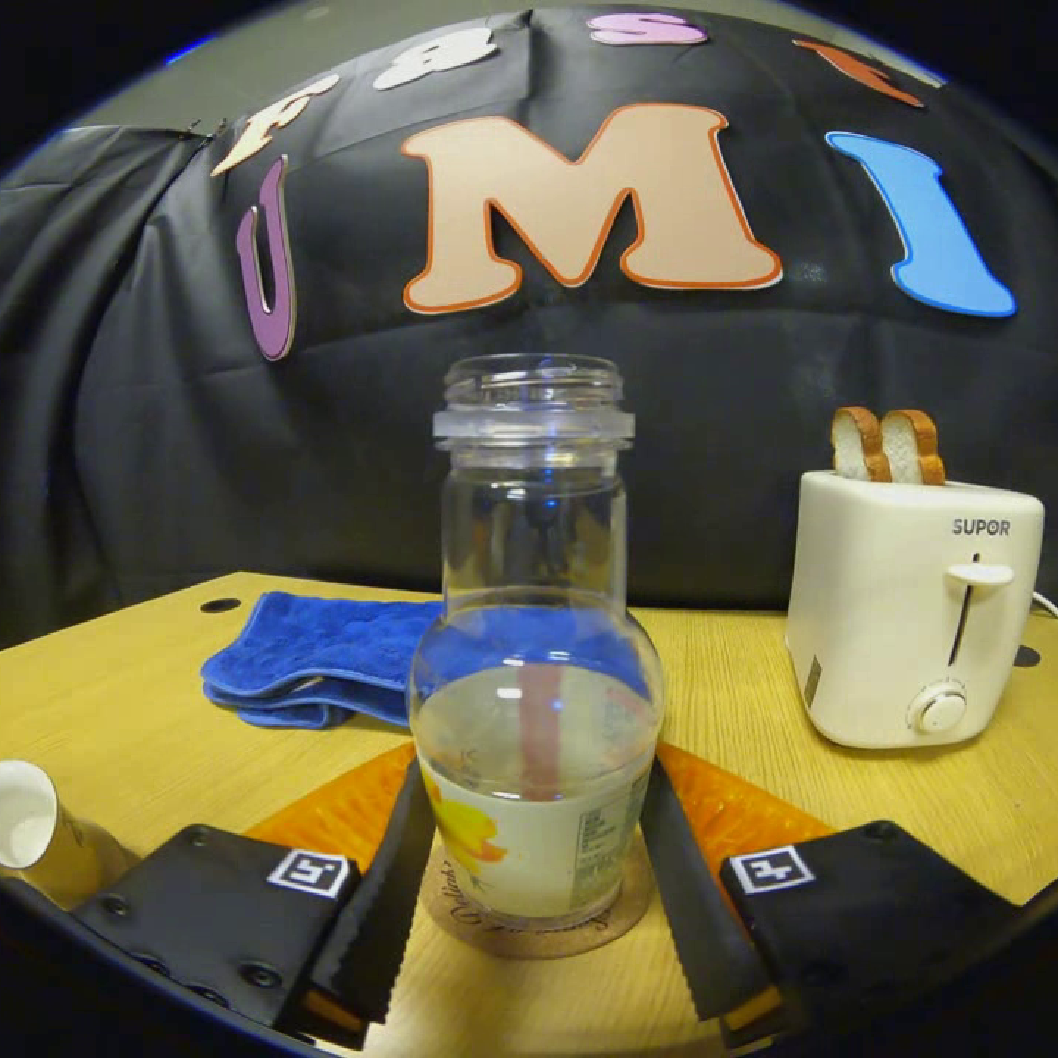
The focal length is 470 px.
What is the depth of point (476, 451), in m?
0.087
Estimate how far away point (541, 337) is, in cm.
40.0
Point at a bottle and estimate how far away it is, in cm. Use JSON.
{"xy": [538, 700], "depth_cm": 8.8}
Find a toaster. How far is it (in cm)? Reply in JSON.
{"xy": [917, 553], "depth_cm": 16.7}
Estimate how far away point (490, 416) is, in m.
0.085
